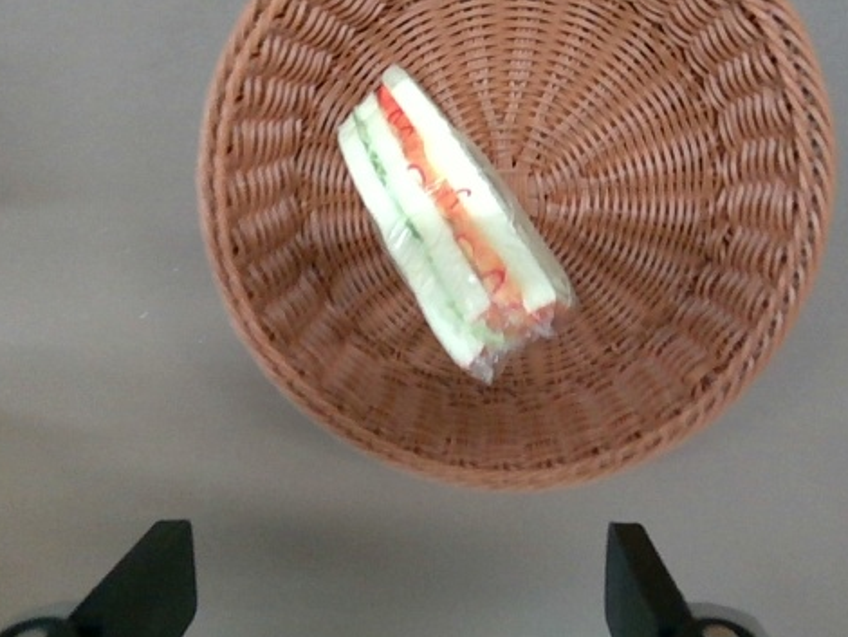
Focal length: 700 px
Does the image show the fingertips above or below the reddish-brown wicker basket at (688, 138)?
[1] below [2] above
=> 1
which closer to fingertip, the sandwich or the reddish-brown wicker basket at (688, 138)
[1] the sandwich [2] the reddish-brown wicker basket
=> 1
